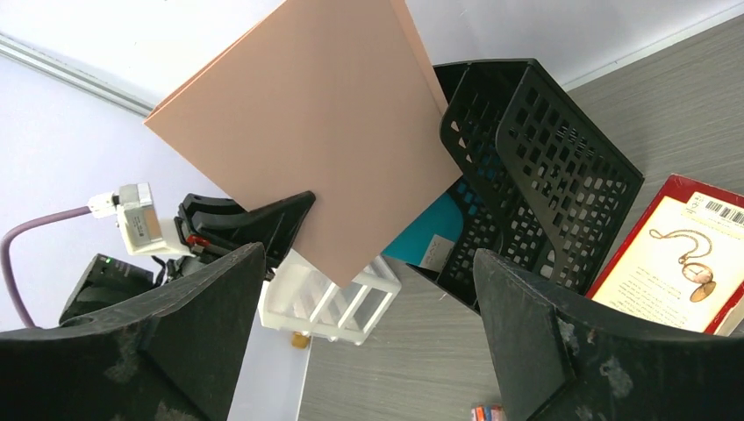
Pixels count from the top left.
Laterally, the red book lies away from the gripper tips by 12.7 inches right.
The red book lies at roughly 15.9 inches from the camera.
